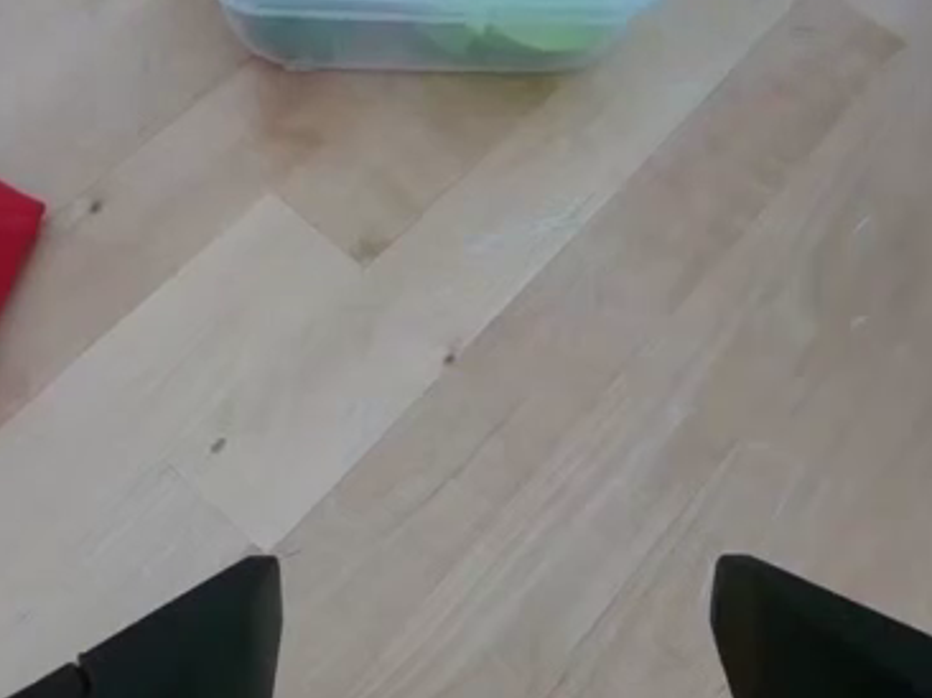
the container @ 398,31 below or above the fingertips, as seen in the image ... above
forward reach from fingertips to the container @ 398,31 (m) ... 0.23
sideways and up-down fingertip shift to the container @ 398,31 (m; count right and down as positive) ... -0.02, -0.10
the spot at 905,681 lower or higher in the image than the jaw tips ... lower
